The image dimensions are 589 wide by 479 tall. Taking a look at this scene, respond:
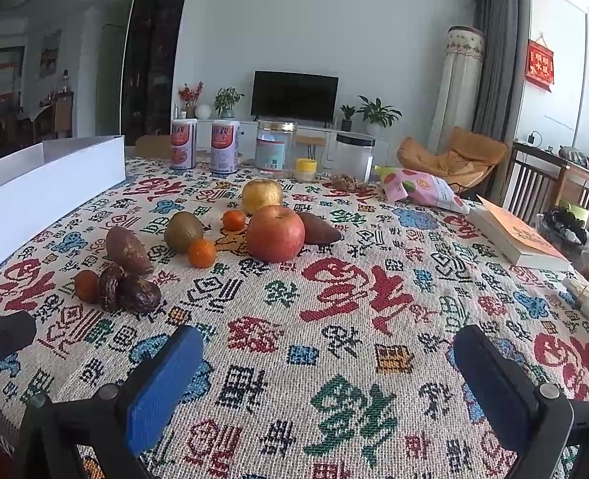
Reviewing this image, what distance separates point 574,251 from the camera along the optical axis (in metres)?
0.53

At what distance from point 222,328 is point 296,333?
6.5cm

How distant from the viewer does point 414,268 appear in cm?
35.6

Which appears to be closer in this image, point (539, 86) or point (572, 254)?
point (572, 254)

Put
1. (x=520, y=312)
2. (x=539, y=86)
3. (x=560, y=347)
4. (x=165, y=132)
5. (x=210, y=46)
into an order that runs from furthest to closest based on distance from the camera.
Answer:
(x=165, y=132) → (x=210, y=46) → (x=539, y=86) → (x=520, y=312) → (x=560, y=347)

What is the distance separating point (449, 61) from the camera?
7.313ft

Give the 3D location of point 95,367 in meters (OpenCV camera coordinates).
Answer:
(-0.159, 0.098, 0.180)

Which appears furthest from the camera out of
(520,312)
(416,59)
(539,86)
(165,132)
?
(165,132)

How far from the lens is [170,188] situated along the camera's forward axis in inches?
21.75

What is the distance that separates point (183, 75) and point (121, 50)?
1468 mm

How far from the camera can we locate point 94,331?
0.694 feet

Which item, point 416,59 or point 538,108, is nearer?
point 538,108

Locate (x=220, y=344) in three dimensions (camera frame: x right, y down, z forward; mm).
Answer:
(-62, 84, 225)

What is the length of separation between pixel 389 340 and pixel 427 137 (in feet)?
10.06

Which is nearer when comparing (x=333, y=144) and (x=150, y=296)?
(x=150, y=296)

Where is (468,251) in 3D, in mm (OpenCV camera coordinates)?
(274, 19, 413)

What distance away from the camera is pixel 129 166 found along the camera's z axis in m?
0.69

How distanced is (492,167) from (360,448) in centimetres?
246.2

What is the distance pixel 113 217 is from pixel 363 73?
2.93m

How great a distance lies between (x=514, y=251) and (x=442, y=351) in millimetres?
285

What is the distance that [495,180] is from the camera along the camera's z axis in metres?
2.07

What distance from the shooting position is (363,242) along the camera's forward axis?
410mm

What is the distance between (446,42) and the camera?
2.32 meters
